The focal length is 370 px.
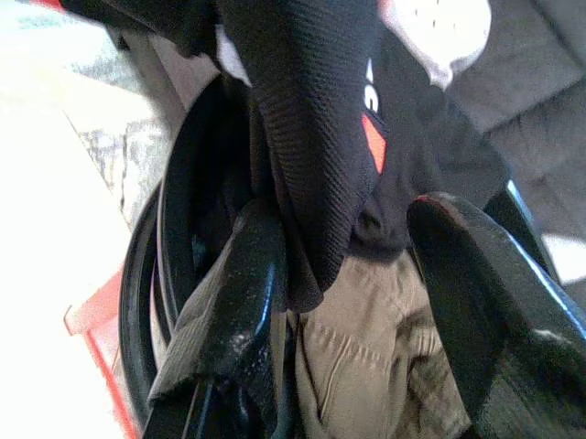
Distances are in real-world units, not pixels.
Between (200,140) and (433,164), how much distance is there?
203 millimetres

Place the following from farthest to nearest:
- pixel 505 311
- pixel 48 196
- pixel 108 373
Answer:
pixel 48 196 > pixel 108 373 > pixel 505 311

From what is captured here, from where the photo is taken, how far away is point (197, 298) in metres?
0.067

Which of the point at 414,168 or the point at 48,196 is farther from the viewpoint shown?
the point at 48,196

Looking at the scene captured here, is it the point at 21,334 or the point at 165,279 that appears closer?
the point at 165,279

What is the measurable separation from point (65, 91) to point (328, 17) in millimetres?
1085

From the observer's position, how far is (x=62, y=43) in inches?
38.53

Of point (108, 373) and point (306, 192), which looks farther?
point (108, 373)

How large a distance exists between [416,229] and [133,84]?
1132mm

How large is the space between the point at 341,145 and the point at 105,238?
89.2cm

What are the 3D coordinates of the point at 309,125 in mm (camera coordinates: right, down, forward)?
(3, -17, 69)

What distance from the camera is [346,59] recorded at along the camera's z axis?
6.7 cm

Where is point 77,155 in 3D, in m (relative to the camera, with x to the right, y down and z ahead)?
(-0.521, -0.147, 0.885)

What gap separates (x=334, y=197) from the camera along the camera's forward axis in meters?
0.078

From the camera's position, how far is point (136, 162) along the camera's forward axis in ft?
3.154

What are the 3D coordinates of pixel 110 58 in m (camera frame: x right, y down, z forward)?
(-0.520, -0.446, 1.040)

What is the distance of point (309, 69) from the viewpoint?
66 mm

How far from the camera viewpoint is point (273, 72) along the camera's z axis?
67mm

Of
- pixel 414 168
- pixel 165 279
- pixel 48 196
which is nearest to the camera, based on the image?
pixel 165 279

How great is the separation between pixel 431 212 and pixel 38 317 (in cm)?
84.7

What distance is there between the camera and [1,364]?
0.665 meters

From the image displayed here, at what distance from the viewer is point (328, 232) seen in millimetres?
84

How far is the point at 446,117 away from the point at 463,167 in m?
0.045
